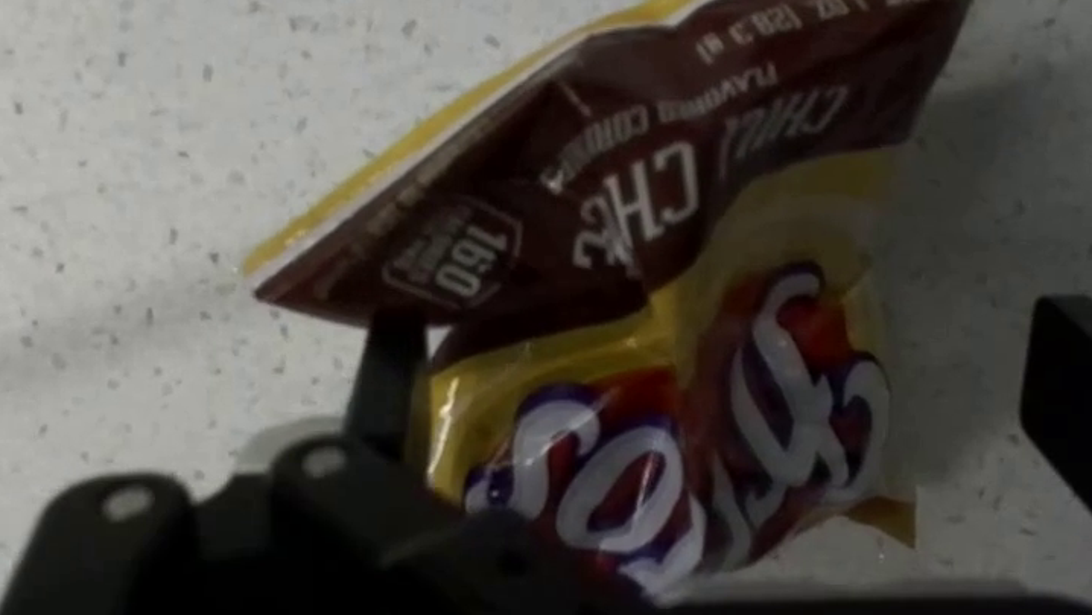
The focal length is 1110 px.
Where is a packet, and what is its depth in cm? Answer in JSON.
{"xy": [612, 221], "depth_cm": 15.5}
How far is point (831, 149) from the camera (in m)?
0.166
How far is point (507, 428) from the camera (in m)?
0.182
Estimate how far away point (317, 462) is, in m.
0.113
